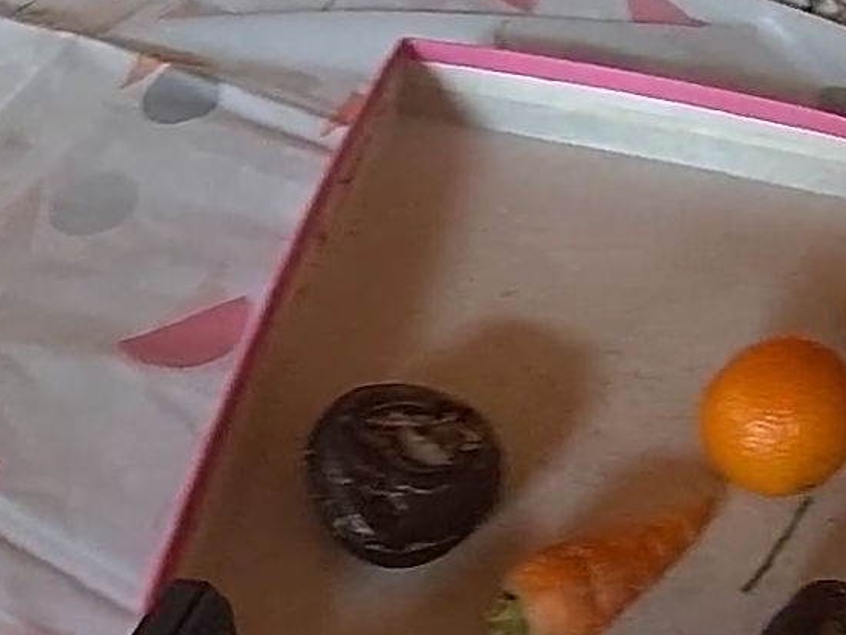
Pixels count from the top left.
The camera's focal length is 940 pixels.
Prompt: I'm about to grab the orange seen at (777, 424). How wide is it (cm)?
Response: roughly 4.0 centimeters

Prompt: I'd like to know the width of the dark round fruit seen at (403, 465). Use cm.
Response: roughly 4.3 centimeters

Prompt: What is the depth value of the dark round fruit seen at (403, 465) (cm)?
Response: roughly 19.8 centimeters

